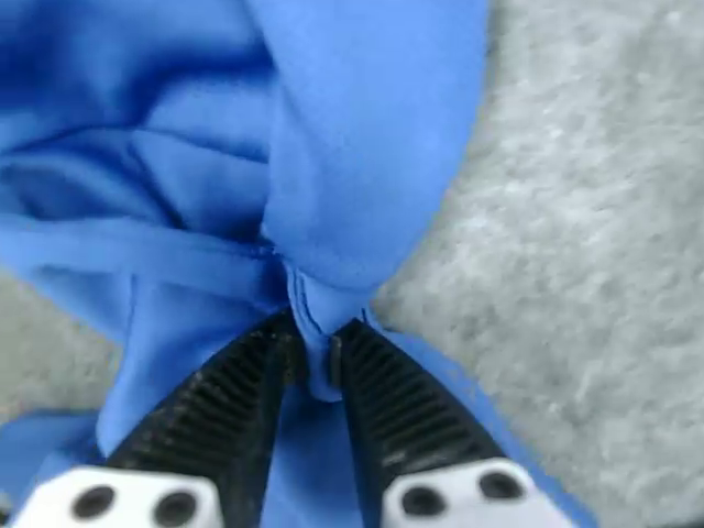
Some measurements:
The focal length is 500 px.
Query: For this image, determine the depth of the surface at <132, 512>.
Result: About 0.070 m from the camera.
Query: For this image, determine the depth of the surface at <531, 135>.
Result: About 0.104 m from the camera.
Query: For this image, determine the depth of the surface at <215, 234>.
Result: About 0.119 m from the camera.
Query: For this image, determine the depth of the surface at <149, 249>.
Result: About 0.119 m from the camera.
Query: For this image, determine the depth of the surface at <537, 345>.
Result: About 0.134 m from the camera.
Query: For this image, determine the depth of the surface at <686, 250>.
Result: About 0.114 m from the camera.
